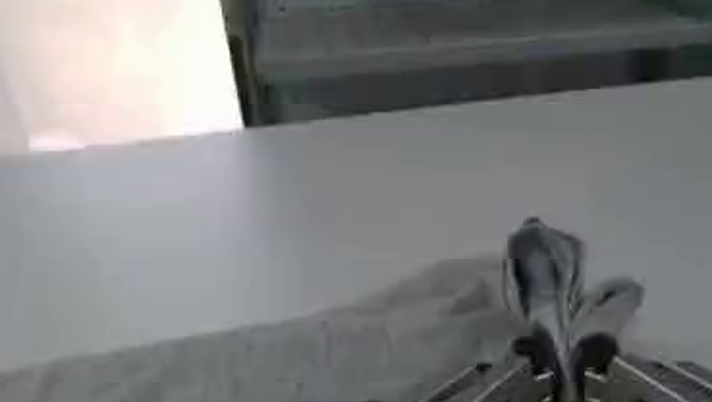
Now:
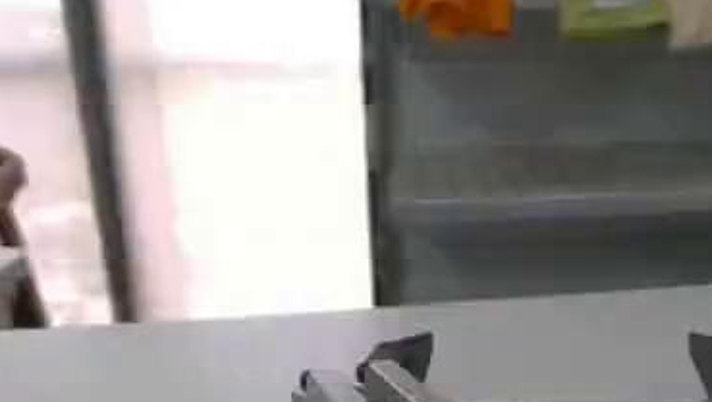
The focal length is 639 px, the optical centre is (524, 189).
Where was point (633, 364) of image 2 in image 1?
[500, 152]
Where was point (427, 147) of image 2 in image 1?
[295, 8]
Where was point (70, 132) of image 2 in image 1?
out of view
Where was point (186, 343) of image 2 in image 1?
[25, 171]
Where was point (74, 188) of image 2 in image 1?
out of view
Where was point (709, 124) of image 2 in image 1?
out of view
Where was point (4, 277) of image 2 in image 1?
out of view
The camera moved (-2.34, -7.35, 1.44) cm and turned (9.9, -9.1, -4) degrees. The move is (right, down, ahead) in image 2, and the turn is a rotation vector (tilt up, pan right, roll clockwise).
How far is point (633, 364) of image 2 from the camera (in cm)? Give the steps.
Match in image 1: (500, 152)
Lens distortion: small
With the camera's turn undone = (500, 152) rotated by (-9.9, 9.1, 4) degrees = (601, 265)
Shift in y = 265 - 364 = -99 px
Pixels from centre = 265 - 189 = 76 px
Depth = (focal length × move down - pixels from centre × move ahead) / shift = (639 × (-7.35) - 76 × 1.44) / (-99) = (-4696.65 - 109.44) / (-99) = -4806.09 / (-99) = 48.5 cm
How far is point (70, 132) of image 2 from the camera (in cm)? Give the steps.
Match in image 1: out of view, so can't triangulate
Depth by eye ≈ 158.8 cm
